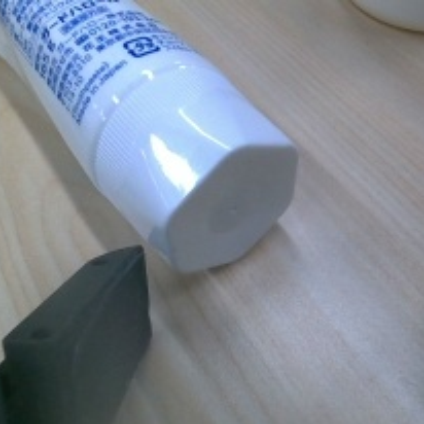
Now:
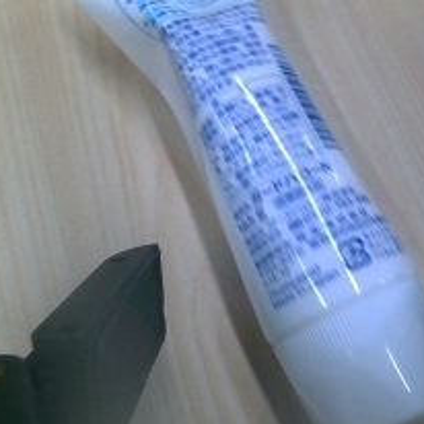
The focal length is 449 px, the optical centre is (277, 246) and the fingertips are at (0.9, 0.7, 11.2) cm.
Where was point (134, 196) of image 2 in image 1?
out of view
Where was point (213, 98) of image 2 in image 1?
out of view
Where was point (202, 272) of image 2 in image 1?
[50, 184]
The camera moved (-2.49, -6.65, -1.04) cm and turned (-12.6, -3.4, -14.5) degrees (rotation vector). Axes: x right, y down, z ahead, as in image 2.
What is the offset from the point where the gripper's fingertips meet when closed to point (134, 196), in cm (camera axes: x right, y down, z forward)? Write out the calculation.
Match in image 1: out of view, so can't triangulate
Depth ≈ 13.7 cm
Right of the camera = (x - centre x) × depth / focal length = (134 - 277) × 13.7 / 449 = -4.4 cm
Down from the camera = (y - centre y) × depth / focal length = (196 - 246) × 13.7 / 449 = -1.5 cm
Offset = (right, down, depth) - fingertips = (-4.4, -1.5, 13.7) - (0.9, 0.7, 11.2) = (-5.3, -2.2, 2.5) cm
Between the fingers? no
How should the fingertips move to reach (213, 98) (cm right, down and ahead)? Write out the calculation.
Match in image 1: out of view, so can't triangulate
Depth ≈ 10.2 cm
Right of the camera = (x - centre x) × depth / focal length = (213 - 277) × 10.2 / 449 = -1.5 cm
Down from the camera = (y - centre y) × depth / focal length = (98 - 246) × 10.2 / 449 = -3.4 cm
Offset = (right, down, depth) - fingertips = (-1.5, -3.4, 10.2) - (0.9, 0.7, 11.2) = (-2.4, -4.1, -1.0) cm
Between the fingers? no
